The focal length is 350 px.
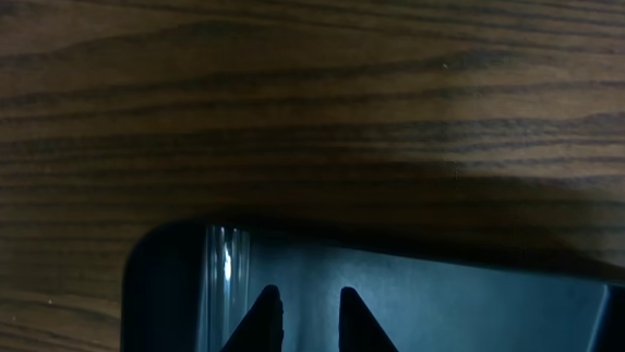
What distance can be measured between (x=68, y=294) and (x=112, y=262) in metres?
0.027

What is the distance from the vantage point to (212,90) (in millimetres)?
141

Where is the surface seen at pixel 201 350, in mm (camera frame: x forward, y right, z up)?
(151, -48, -75)

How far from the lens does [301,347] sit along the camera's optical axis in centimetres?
15.2

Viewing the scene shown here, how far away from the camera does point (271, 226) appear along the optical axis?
14.7 cm

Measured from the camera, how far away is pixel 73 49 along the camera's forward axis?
141mm

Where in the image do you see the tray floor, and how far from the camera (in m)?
[459, 318], 0.147 m

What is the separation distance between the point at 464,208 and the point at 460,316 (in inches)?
1.79

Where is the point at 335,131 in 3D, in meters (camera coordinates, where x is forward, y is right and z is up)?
(0.141, 0.009, 0.018)

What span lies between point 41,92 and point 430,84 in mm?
158

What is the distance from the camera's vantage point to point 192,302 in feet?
0.489

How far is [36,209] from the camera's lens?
0.495 ft

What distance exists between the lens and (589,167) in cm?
13.9

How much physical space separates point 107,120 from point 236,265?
80mm

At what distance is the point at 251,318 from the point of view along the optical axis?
0.255 feet
